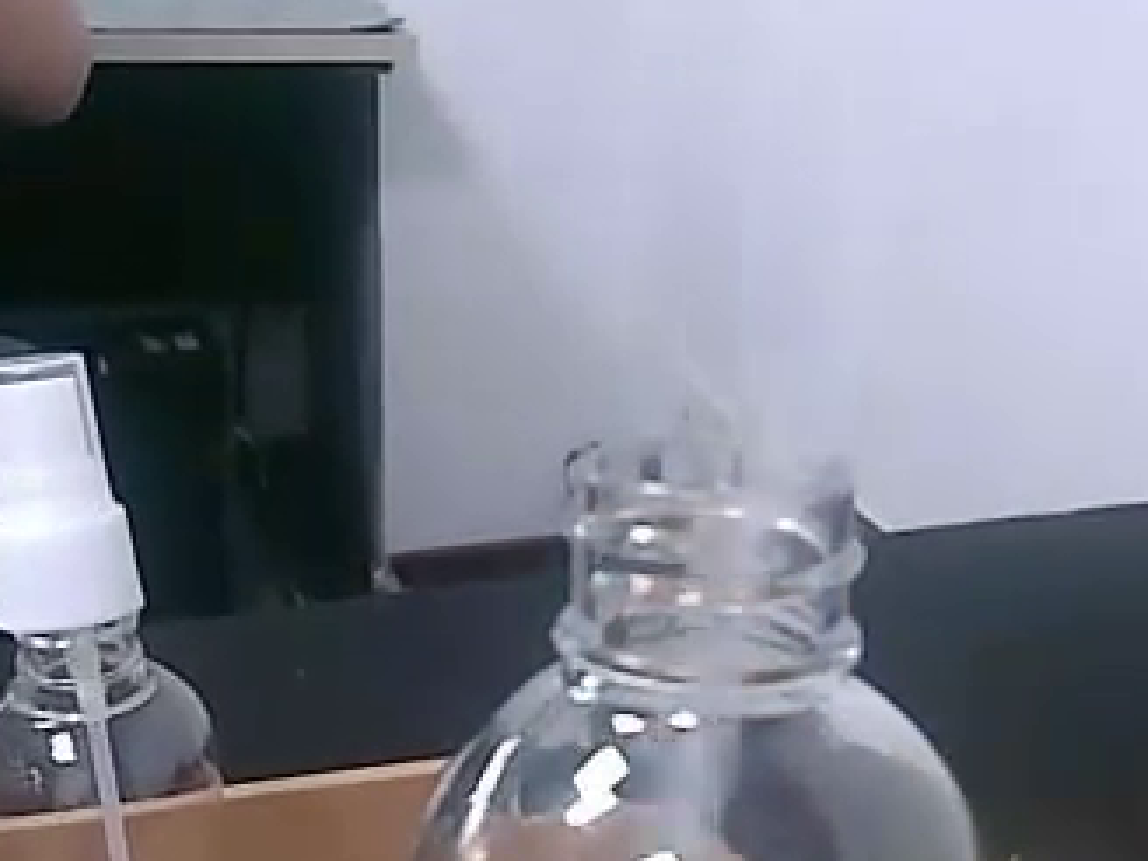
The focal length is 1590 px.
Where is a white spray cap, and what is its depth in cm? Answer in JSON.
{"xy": [50, 537], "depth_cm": 23.6}
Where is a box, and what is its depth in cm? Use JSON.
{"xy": [316, 845], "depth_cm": 32.0}
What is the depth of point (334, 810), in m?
0.318
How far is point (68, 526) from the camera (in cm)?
23.7
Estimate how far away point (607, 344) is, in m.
1.775
